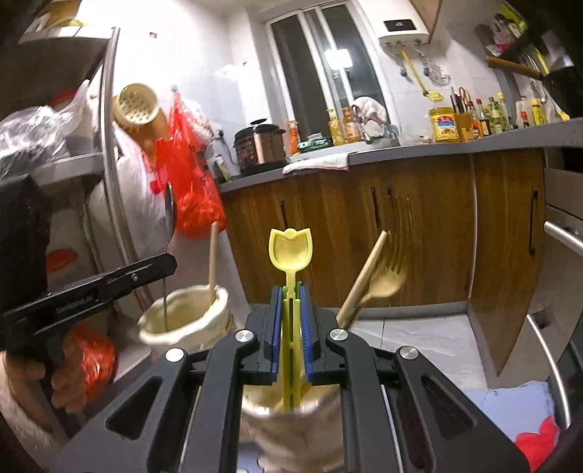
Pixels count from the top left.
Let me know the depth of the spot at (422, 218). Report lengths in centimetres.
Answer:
around 77.7 cm
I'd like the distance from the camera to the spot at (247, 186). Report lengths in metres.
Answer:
around 1.043 m
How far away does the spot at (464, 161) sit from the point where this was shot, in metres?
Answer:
around 0.629 m
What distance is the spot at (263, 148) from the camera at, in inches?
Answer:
around 42.9 in
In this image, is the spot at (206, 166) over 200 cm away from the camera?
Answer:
no
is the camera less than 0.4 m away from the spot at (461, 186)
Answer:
no
